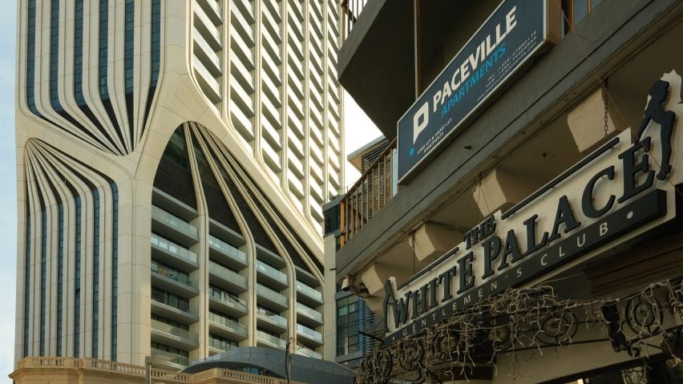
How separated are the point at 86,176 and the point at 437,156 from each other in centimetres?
7022

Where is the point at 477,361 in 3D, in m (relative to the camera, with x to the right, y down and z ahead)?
(1.61, 2.02, 10.68)

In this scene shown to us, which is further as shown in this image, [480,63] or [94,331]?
[94,331]

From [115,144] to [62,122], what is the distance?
5.28 m

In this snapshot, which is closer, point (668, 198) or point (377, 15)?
point (668, 198)

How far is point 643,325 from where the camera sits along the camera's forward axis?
266 inches

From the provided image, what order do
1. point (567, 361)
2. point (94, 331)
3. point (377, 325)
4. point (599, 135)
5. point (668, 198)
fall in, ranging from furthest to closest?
1. point (94, 331)
2. point (377, 325)
3. point (567, 361)
4. point (599, 135)
5. point (668, 198)

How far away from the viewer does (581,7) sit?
342 inches

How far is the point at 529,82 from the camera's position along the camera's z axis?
28.9ft

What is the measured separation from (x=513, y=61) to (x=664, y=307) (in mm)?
3290

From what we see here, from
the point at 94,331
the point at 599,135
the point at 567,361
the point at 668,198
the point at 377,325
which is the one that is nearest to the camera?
the point at 668,198

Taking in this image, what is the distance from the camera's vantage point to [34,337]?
74812 mm

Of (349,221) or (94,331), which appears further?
(94,331)

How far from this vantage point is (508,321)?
9.53m

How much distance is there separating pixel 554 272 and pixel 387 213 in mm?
4737

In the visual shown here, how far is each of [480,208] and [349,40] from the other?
5934 mm

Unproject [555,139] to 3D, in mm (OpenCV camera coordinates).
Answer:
(2110, -521, 8852)

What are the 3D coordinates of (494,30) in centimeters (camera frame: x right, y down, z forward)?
(163, -173, 959)

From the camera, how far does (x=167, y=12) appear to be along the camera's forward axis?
7938cm

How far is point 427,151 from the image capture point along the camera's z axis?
10.9 m

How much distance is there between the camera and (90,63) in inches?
3110

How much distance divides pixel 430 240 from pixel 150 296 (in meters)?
64.8

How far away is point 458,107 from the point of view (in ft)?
33.4
